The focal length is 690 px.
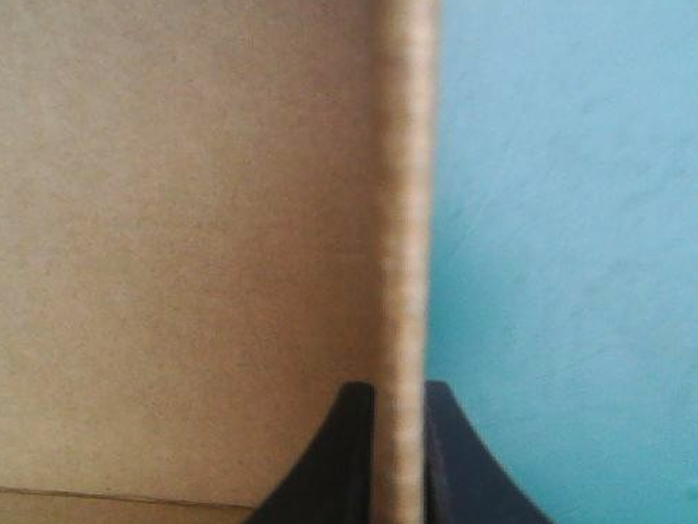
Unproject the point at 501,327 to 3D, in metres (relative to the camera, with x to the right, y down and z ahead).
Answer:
(0.046, 0.020, 0.209)

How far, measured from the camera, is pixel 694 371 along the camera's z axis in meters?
0.209

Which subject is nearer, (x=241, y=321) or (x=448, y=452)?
(x=448, y=452)

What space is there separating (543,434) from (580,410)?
0.013 m

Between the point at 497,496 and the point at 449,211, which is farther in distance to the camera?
the point at 449,211

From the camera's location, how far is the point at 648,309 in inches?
8.15

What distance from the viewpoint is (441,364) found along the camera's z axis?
0.695 ft

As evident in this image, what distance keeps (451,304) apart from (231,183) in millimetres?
75

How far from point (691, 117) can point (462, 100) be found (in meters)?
0.067

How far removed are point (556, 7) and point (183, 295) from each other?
0.131 metres

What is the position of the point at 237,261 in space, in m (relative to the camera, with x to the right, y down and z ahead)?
(-0.030, 0.000, 0.187)

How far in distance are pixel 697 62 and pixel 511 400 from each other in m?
0.113

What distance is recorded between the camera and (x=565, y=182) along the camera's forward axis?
20.2 cm

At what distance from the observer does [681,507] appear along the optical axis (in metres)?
0.215

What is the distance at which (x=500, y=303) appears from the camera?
208 millimetres

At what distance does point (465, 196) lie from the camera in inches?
8.02

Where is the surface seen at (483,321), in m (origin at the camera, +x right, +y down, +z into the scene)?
(0.041, 0.018, 0.209)

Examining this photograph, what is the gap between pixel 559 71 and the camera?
0.646 ft

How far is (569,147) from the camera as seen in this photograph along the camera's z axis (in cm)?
20.0

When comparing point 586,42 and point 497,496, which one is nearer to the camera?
point 497,496

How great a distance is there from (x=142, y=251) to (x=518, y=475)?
13.0cm
